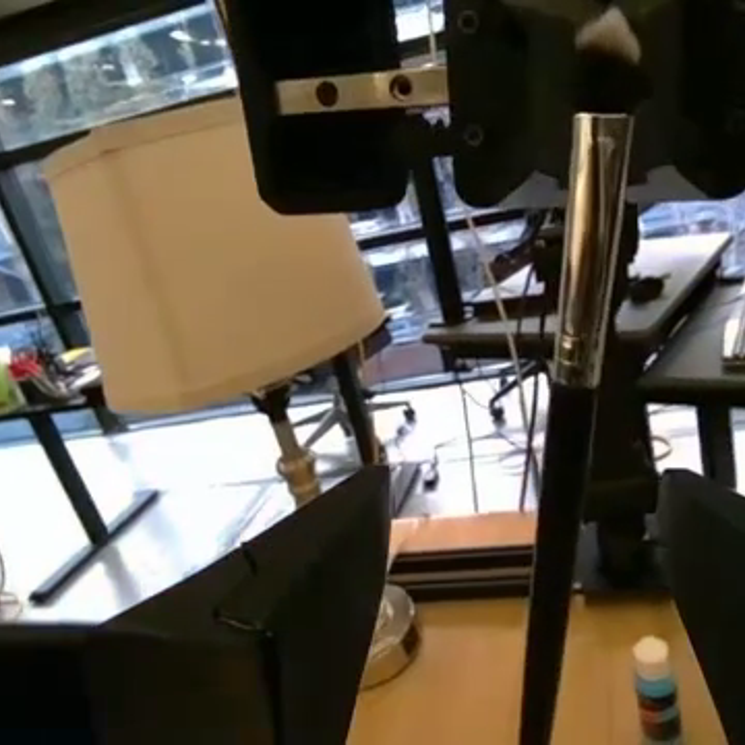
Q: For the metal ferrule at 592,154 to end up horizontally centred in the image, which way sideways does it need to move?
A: left
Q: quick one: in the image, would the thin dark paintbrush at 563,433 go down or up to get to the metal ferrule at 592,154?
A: up
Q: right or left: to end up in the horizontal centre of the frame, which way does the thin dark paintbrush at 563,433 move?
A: left
